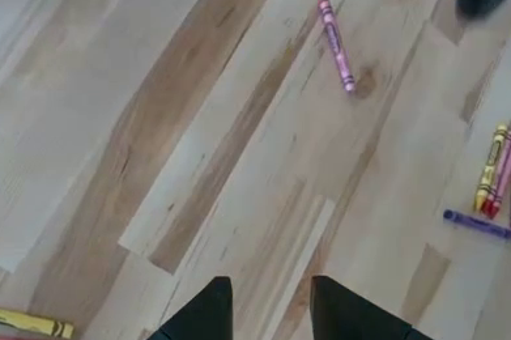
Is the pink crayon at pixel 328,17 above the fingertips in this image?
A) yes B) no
A
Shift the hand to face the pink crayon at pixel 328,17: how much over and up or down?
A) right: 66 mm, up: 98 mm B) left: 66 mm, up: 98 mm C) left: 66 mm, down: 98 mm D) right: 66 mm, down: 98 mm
A
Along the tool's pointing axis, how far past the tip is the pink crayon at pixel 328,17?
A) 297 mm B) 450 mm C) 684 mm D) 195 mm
A
